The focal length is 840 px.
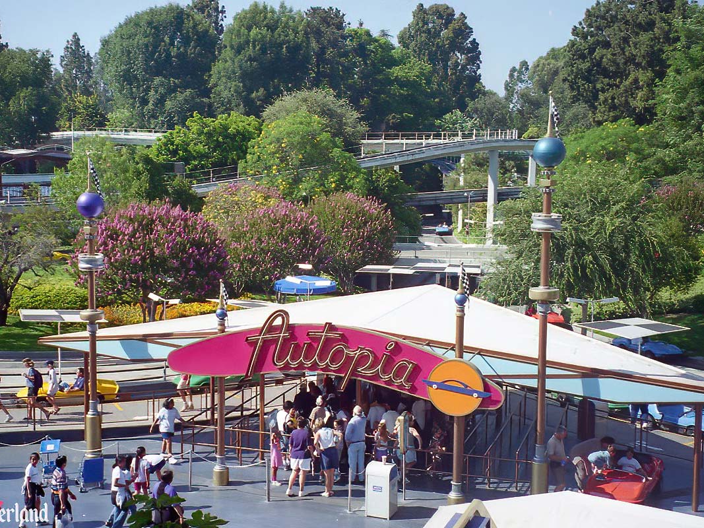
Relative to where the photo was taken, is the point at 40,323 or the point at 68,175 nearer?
the point at 40,323

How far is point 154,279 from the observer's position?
3489 cm

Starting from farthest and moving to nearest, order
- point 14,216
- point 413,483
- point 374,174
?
point 374,174 > point 14,216 > point 413,483

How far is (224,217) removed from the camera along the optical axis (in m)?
50.7

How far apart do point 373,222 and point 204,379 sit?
27.3 m

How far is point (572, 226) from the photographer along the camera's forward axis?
121 feet

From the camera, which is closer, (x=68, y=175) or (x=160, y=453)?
(x=160, y=453)

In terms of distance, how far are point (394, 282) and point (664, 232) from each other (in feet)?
85.0

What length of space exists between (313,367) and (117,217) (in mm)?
20847

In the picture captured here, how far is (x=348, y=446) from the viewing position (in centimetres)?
1722

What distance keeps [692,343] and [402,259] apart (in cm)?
2325

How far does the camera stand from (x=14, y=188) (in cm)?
7762

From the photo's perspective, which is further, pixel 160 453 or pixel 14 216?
pixel 14 216

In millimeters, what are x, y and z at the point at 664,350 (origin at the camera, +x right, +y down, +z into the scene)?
(14240, 3920, 38285)

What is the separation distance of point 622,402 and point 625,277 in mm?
22684

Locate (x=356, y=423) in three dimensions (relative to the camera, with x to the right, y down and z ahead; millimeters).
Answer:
(94, 3222, 17016)

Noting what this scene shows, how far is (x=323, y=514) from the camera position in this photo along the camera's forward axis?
16.1m

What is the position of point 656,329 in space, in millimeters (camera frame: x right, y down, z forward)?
(9057, 1930, 24982)

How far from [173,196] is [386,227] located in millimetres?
14649

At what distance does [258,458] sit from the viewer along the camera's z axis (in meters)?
19.5

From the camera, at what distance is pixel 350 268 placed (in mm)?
50469

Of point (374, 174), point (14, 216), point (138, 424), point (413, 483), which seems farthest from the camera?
point (374, 174)

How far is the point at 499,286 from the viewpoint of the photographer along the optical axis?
38237 mm
